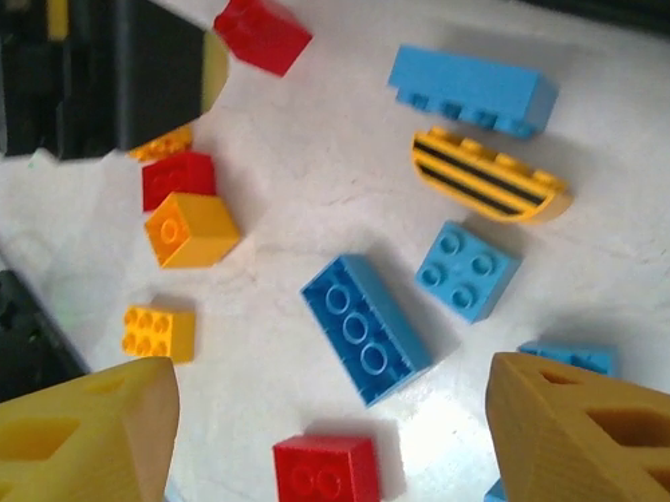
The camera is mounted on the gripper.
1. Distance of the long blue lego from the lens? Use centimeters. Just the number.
24.1
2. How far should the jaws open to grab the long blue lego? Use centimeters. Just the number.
3.6
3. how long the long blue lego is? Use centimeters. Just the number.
6.2
